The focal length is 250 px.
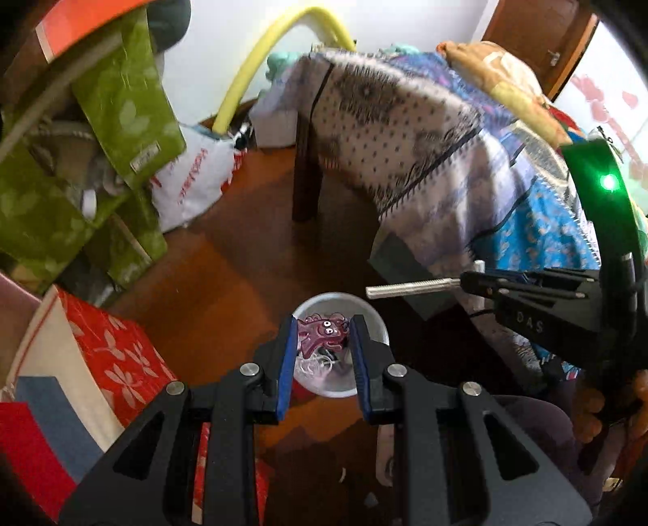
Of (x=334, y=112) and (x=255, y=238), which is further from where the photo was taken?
(x=255, y=238)

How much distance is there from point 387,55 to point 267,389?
19.01 inches

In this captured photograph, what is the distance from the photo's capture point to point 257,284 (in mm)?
627

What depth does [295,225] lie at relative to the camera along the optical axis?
2.351ft

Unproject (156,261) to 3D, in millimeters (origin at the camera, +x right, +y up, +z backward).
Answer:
(-486, -2, -601)

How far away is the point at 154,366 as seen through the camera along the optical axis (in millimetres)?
412

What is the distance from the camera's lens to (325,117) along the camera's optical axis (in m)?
0.341

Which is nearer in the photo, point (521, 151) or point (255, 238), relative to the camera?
point (521, 151)

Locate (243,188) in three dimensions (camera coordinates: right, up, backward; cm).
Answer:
(-26.2, 23.4, -74.8)

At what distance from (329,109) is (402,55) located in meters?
0.186

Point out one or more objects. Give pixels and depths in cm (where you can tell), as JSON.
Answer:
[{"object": "white bin", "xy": [366, 319]}, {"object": "bedspread", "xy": [425, 134], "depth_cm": 25.8}]

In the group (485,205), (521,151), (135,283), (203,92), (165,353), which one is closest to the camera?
(485,205)

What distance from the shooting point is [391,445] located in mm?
429

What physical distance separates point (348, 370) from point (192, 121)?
3.172ft

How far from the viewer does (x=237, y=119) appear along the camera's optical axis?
0.853 m

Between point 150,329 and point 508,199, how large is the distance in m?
0.792

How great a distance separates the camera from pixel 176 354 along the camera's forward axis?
1.684 ft

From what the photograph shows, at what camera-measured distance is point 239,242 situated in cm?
66.8
